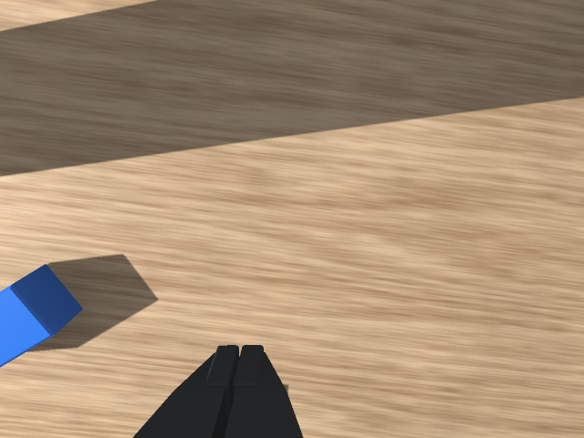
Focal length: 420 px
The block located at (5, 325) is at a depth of 22.2 cm.
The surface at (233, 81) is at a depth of 21.7 cm.
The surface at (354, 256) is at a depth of 24.0 cm.
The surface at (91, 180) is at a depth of 23.3 cm.
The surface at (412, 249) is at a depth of 23.8 cm.
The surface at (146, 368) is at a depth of 26.3 cm.
